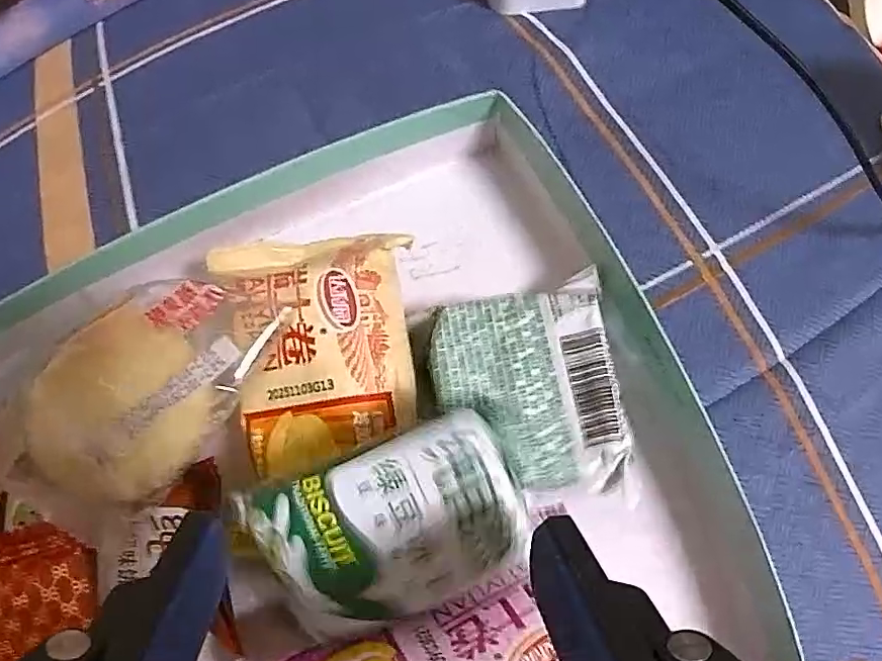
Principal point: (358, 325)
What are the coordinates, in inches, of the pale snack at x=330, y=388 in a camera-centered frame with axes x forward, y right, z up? 6.8, -0.4, -0.3
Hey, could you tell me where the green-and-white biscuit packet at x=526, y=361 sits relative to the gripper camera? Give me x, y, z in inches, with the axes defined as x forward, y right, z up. 6.7, 1.7, 0.0
